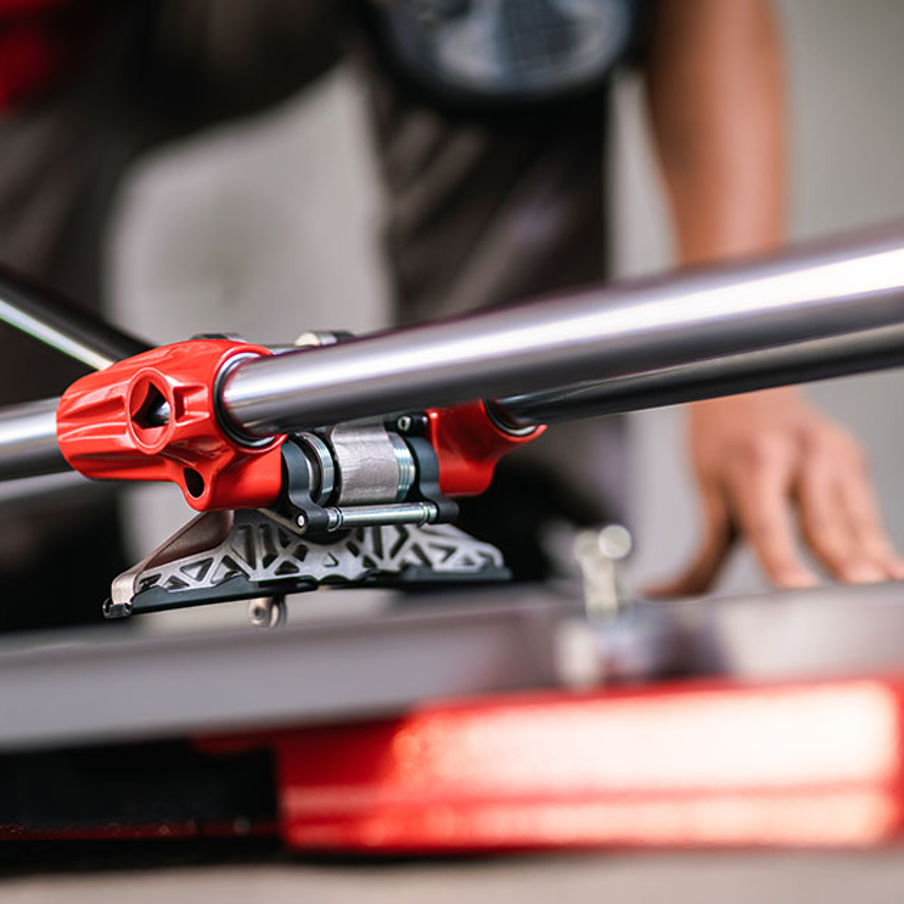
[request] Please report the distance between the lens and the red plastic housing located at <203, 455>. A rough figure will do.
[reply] I'd estimate 51 centimeters.
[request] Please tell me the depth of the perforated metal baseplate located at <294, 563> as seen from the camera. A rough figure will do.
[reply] It's 53 centimeters away.
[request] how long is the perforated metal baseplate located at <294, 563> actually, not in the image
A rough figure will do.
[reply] 10 centimeters, roughly.
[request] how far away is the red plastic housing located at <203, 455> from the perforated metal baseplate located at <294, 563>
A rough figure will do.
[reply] Around 4 centimeters.
